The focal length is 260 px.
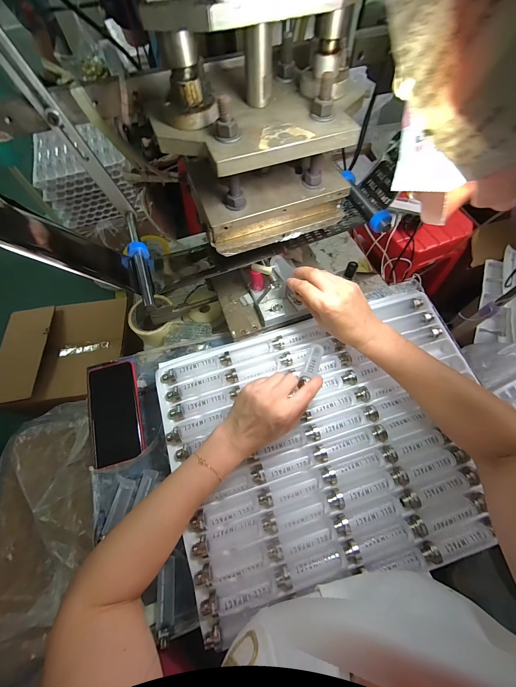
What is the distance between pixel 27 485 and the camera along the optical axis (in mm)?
621

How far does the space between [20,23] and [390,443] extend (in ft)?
8.892

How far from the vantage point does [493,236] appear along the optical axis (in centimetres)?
93.1

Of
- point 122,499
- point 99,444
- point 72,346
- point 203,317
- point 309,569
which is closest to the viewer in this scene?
point 309,569

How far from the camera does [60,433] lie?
28.18 inches

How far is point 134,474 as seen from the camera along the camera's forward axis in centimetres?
39.2

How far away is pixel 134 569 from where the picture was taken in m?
0.246

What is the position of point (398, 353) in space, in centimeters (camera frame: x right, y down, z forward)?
(16.6, 1.2, 30.6)

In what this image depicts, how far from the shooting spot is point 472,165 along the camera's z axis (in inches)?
4.36

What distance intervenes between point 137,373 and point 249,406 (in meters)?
0.263

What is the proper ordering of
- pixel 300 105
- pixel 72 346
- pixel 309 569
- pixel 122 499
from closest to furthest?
pixel 300 105 < pixel 309 569 < pixel 122 499 < pixel 72 346

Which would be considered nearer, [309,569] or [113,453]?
[309,569]

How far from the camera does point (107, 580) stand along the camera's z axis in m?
0.236

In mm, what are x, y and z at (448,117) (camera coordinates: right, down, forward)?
(70, -83, 95)

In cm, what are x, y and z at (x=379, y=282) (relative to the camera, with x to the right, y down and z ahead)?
(28.1, -14.3, 59.9)

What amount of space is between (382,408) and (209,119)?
0.383m

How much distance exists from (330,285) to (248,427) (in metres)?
0.191

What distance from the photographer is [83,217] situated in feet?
3.512

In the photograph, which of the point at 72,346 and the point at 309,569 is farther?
the point at 72,346

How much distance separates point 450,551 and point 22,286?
1285 mm

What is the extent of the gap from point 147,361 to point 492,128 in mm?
477

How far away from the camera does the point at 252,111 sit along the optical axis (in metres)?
0.256
